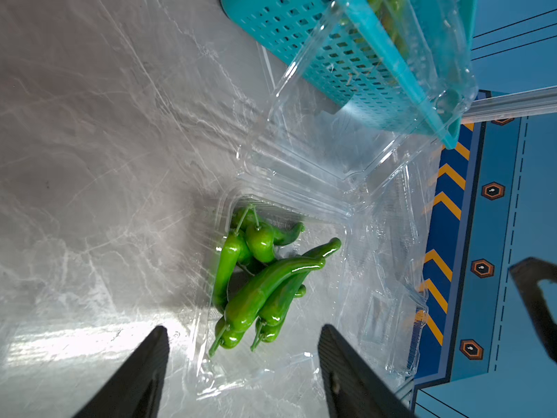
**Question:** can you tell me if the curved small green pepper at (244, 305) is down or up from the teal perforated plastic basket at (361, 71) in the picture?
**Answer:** down

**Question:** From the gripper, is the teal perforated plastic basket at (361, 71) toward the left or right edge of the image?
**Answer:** right

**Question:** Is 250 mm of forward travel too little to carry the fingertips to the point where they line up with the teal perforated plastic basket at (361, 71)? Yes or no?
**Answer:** no

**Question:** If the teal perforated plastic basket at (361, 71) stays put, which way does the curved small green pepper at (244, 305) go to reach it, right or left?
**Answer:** right

